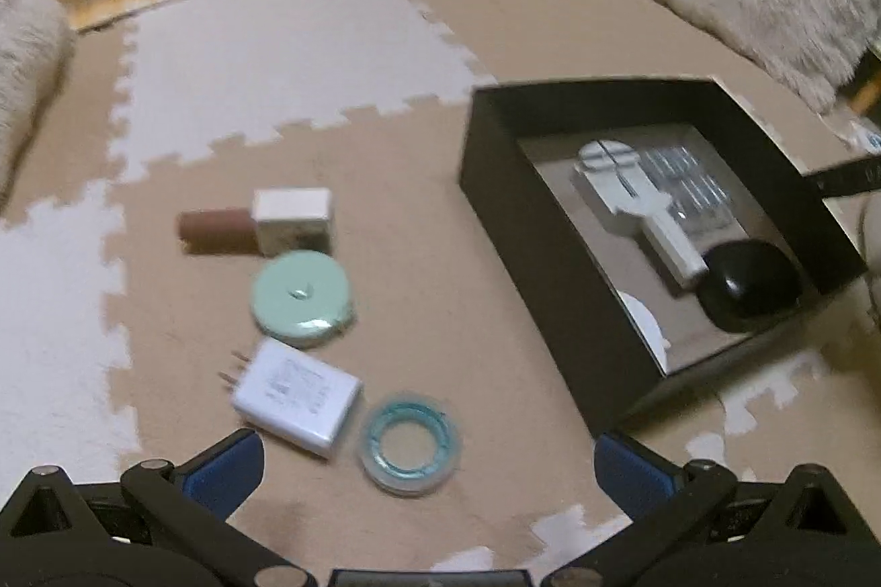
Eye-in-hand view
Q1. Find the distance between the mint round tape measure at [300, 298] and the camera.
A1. Close to 236 mm.

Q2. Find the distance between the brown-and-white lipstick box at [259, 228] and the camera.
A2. Close to 241 mm.

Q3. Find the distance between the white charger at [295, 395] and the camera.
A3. Close to 202 mm.

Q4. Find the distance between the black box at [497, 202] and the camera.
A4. Close to 258 mm.

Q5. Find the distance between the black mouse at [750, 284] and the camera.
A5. Close to 248 mm.

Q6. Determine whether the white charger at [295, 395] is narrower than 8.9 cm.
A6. yes

